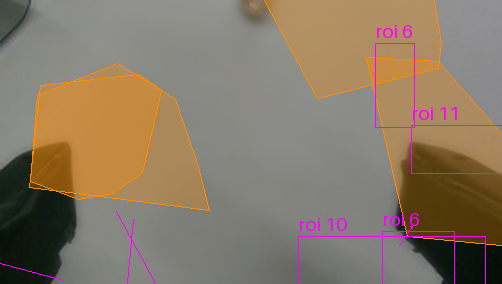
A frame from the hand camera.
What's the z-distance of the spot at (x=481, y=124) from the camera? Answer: 16.7 cm
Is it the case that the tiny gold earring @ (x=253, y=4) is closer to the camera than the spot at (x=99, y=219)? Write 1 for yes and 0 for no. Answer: 0
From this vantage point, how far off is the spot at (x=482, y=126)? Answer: 16.7 cm
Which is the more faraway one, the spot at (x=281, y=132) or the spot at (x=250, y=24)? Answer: the spot at (x=250, y=24)
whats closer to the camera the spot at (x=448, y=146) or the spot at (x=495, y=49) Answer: the spot at (x=448, y=146)
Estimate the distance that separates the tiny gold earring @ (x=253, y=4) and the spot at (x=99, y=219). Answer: 11.1 cm
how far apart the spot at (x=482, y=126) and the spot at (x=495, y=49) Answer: 4.4 cm
